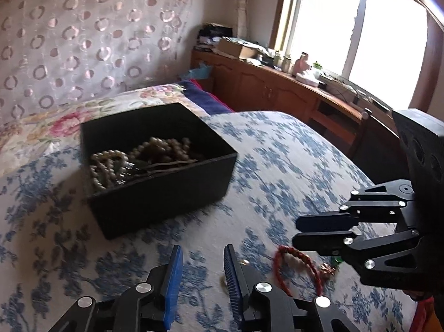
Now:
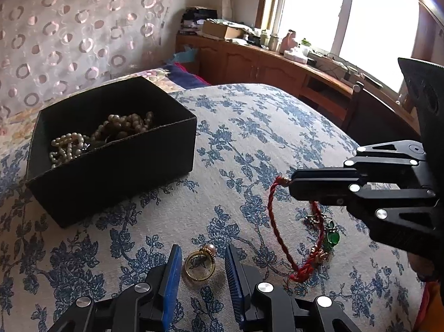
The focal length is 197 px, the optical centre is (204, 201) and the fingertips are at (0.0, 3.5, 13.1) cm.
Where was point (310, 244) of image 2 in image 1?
[320, 261]
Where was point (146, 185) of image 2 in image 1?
[187, 207]
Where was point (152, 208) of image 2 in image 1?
[194, 227]
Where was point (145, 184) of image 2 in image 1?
[186, 206]
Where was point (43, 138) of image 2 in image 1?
[85, 152]
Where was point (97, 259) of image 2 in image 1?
[145, 269]
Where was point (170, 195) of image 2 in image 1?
[208, 217]
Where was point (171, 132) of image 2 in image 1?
[216, 166]
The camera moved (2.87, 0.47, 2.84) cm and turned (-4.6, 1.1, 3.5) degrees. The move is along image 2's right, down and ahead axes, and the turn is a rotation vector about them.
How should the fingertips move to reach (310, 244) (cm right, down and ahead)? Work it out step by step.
Match in image 1: (320, 261)
Lens distortion: too large to triangulate
Estimated depth ≈ 14.5 cm
Right of the camera ≈ 9.0 cm
Down from the camera ≈ 3.5 cm
Offset = (right, down, depth) - fingertips = (9.0, 3.5, 14.5) - (0.0, 3.5, 13.1) = (9.0, 0.0, 1.4) cm
Between the fingers? no
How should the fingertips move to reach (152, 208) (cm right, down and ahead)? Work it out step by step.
Match in image 1: (194, 227)
Lens distortion: small
Without the rotation = (194, 227) rotated by (4.6, -1.1, -3.5) degrees = (191, 212)
Disparity in x = 191 - 152 = 39 px
Pixels from centre = 191 - 204 = -13 px
Depth = (focal length × move right - pixels from centre × move ahead) / disparity = (197 × 2.87 - (-13) × 2.84) / 39 = (565.39 - (-36.92)) / 39 = 602.31 / 39 = 15.4 cm
Right of the camera = (x - centre x) × depth / focal length = (152 - 204) × 15.4 / 197 = -4.1 cm
Down from the camera = (y - centre y) × depth / focal length = (208 - 201) × 15.4 / 197 = 0.5 cm
Offset = (right, down, depth) - fingertips = (-4.1, 0.5, 15.4) - (0.0, 3.5, 13.1) = (-4.1, -3.0, 2.3) cm
Between the fingers? no
